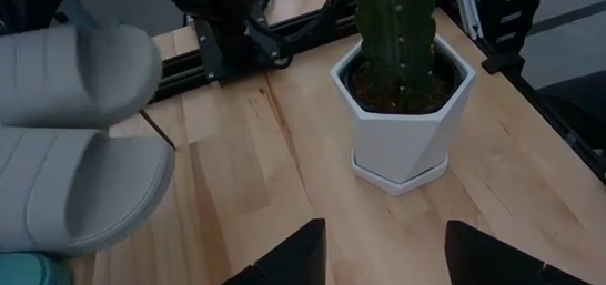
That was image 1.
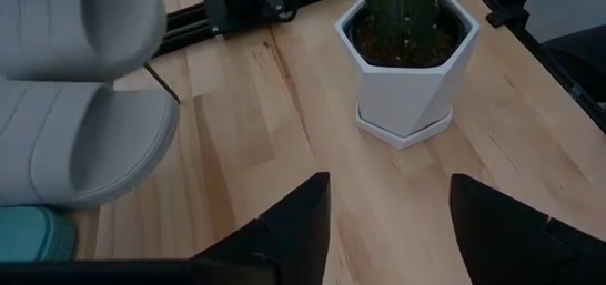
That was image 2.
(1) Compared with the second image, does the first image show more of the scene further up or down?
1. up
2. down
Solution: 1.
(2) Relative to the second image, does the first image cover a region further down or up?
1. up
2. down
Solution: 1.
